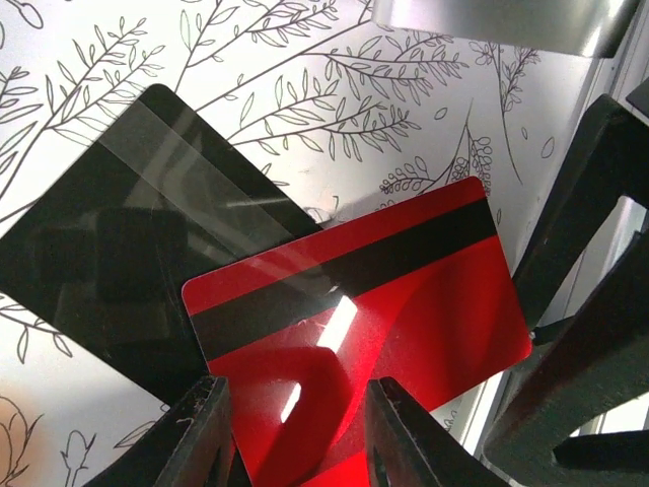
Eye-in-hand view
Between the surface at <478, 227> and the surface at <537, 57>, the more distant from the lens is the surface at <537, 57>.
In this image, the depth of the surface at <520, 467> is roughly 11 centimetres.
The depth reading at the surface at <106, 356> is 9 centimetres.
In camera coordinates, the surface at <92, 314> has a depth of 9 centimetres.
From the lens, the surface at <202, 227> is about 10 centimetres away.
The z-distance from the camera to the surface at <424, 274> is 12 centimetres.
